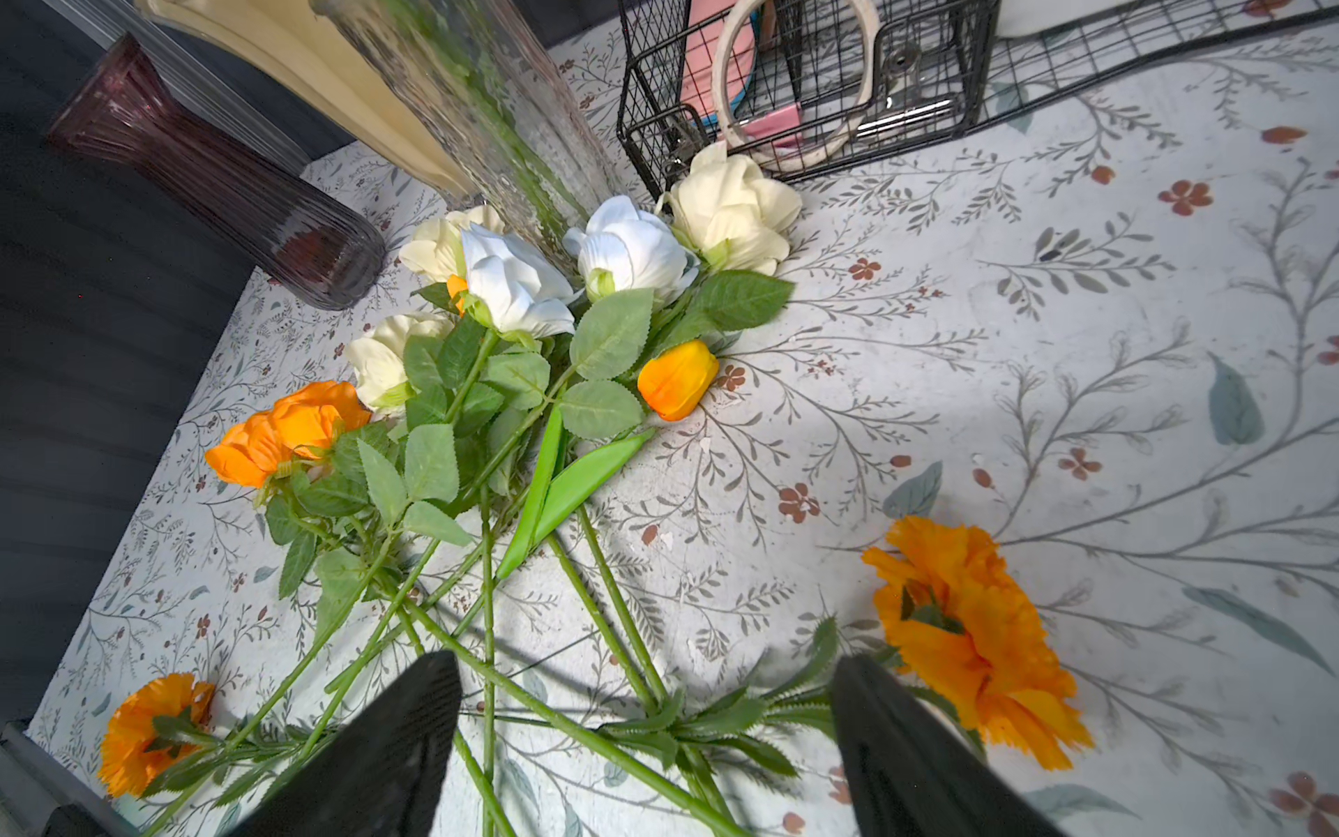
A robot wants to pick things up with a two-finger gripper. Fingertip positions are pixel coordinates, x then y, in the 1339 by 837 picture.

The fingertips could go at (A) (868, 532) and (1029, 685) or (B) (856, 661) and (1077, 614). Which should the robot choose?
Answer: B

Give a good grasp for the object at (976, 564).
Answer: [[864, 659], [1052, 599]]

